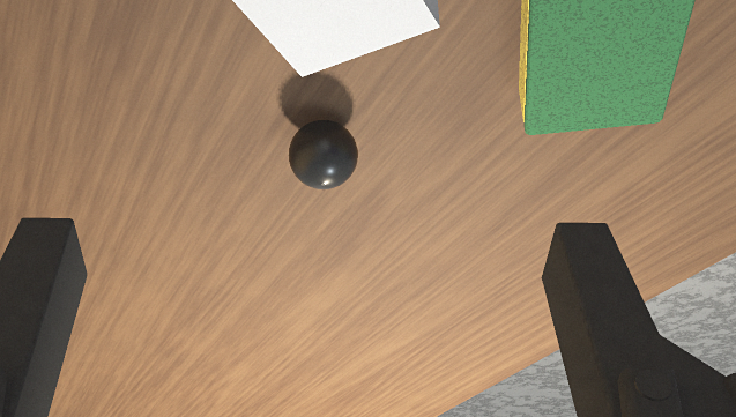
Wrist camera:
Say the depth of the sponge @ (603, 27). about 38.6 centimetres
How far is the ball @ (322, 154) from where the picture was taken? about 46.7 centimetres
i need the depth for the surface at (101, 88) about 46.2 centimetres
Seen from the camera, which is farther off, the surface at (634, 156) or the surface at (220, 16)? the surface at (634, 156)
